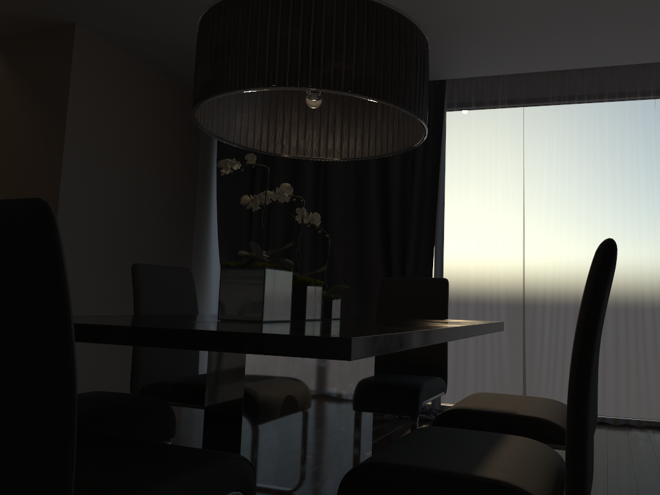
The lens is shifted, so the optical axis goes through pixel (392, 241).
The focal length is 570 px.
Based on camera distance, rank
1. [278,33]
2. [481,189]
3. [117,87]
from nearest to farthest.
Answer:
[278,33], [117,87], [481,189]

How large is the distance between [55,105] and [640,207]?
4.04m

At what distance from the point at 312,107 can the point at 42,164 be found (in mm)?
2567

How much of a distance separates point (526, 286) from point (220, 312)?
3.14 meters

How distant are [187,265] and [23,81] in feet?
5.59

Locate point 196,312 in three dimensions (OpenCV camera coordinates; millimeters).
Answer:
(-932, 338, 2694)

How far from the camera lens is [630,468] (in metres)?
2.99

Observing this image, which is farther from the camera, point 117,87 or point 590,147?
point 590,147

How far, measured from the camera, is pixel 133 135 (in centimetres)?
400

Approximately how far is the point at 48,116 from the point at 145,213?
0.90 metres

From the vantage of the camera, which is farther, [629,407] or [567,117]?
[567,117]

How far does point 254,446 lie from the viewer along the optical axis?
4.93 feet

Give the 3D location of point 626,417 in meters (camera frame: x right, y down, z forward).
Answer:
(1.68, 1.27, 4.09)

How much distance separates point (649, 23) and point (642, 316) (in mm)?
2023

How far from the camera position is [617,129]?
4289mm

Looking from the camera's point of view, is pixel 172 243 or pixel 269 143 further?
pixel 172 243

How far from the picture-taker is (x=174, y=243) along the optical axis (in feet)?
14.5

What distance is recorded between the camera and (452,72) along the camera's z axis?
13.5ft

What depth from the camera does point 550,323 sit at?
4.30 m

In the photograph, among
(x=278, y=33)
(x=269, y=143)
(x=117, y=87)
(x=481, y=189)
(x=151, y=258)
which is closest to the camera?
(x=278, y=33)

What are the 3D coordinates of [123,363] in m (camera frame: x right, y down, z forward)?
(-1.85, 0.83, 3.90)

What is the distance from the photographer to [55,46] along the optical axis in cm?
356

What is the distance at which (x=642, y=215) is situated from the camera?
4.21m
